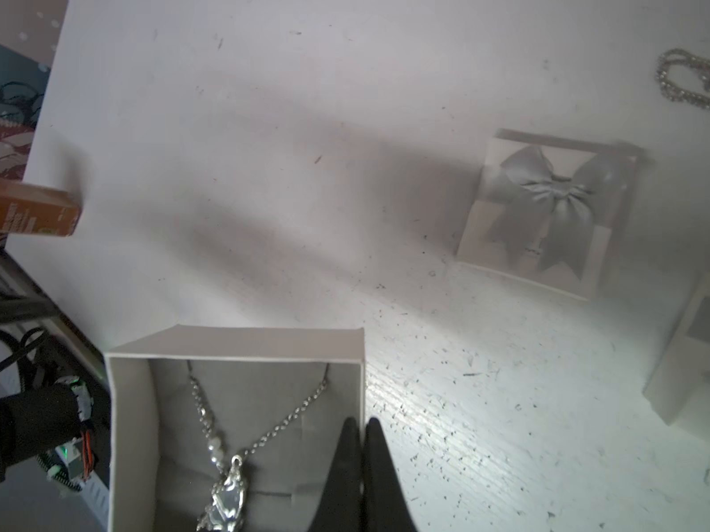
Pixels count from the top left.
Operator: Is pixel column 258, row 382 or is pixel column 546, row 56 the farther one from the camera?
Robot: Pixel column 546, row 56.
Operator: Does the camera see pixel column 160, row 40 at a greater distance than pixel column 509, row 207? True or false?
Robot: True.
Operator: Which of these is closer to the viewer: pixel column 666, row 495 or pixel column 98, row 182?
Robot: Pixel column 666, row 495.
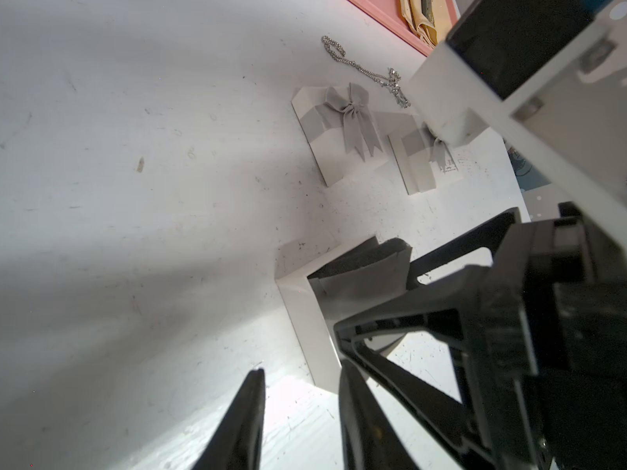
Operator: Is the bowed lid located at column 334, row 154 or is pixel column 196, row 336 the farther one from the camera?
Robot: The bowed lid located at column 334, row 154.
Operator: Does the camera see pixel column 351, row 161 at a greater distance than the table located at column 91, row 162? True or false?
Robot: True.
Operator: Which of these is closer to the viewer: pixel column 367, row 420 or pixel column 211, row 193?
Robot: Pixel column 367, row 420.
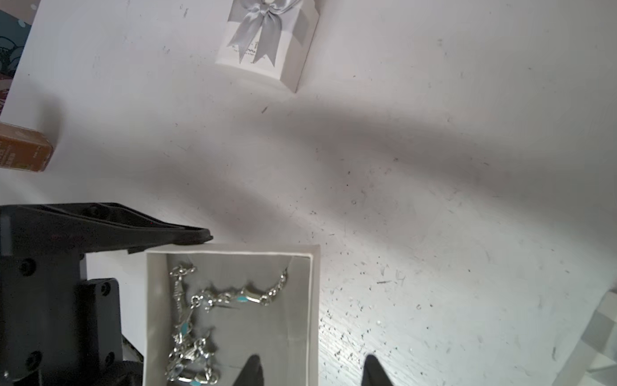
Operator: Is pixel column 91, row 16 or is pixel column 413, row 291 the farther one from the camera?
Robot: Pixel column 91, row 16.
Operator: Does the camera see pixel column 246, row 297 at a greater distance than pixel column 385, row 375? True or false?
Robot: True.
